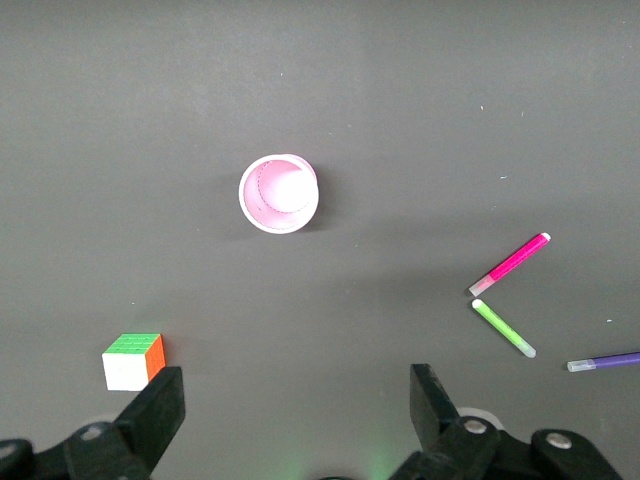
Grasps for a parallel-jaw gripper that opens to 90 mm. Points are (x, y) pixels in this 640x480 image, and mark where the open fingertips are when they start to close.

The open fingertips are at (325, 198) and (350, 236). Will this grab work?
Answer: No

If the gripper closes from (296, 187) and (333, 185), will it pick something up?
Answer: Yes

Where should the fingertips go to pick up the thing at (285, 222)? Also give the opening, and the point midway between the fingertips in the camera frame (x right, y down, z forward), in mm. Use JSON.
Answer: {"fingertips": [[276, 244], [278, 202]], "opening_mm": 52, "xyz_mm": [-56, -25, 471]}

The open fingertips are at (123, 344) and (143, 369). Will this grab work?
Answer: No

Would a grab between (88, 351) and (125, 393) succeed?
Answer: No

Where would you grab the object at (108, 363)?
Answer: [[133, 333], [140, 386]]

